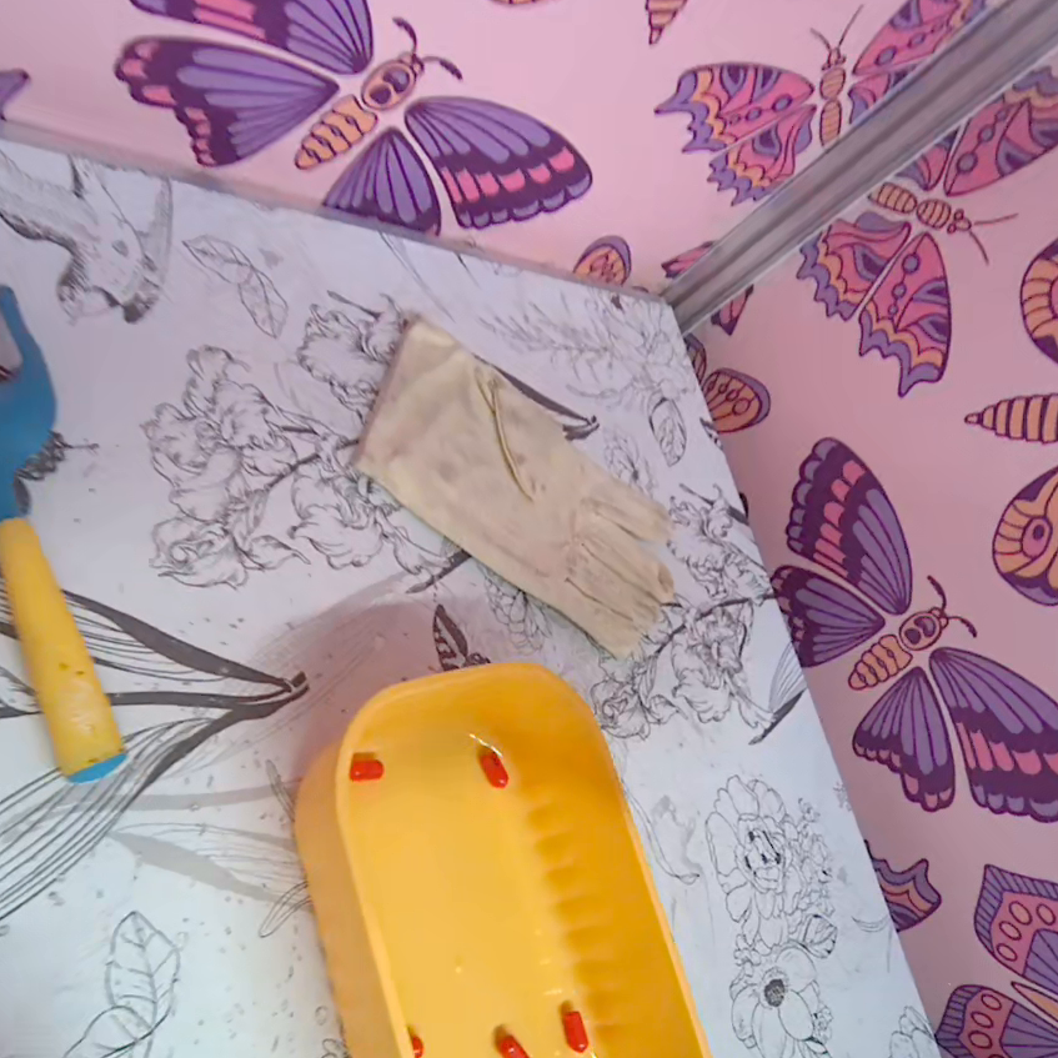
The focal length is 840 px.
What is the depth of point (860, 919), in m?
0.626
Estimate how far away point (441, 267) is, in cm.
58.7
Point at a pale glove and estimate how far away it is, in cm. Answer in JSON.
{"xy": [474, 457], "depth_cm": 53.5}
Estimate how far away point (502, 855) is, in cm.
45.0
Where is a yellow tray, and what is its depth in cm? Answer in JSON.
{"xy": [482, 894], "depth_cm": 43.6}
